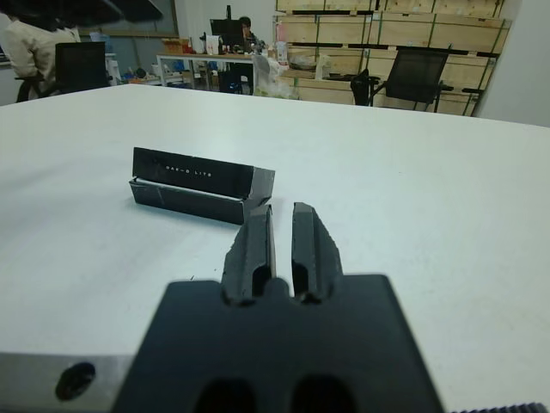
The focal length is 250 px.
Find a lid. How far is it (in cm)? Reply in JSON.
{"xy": [193, 172], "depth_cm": 21.6}
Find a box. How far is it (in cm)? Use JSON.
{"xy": [184, 202], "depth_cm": 22.0}
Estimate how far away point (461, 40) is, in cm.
200.7
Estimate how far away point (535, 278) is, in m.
0.180
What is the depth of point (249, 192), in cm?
20.6
